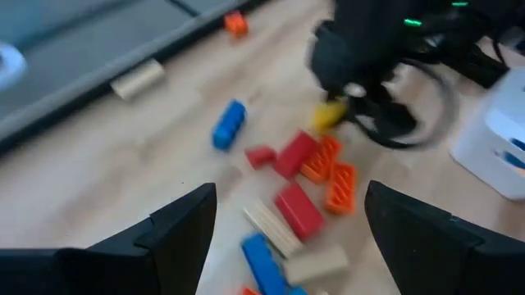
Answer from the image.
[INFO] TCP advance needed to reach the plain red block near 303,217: 16.7 centimetres.
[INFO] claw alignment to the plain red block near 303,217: 3.4 centimetres right; 12.4 centimetres down.
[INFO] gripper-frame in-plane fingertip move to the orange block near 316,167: 5.7 centimetres right; 8.7 centimetres down.
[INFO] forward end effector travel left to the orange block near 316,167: 22.8 centimetres.
